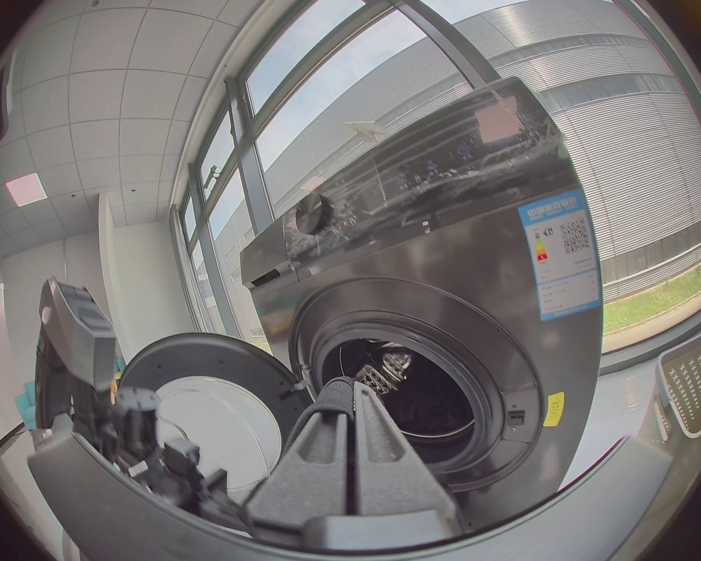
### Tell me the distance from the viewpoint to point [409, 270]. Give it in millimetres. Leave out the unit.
222

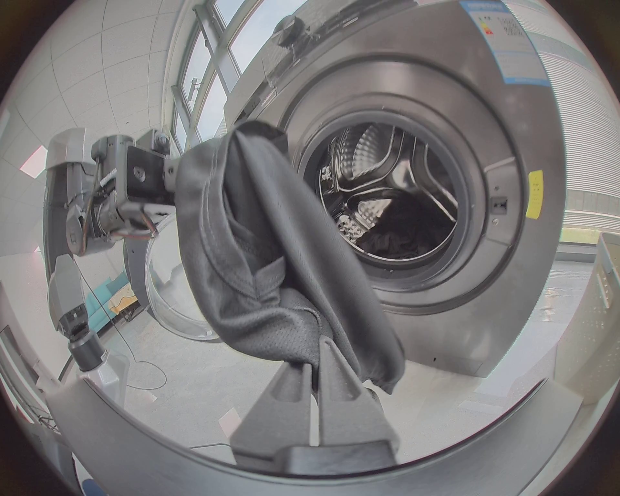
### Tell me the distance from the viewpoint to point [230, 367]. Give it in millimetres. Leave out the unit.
612

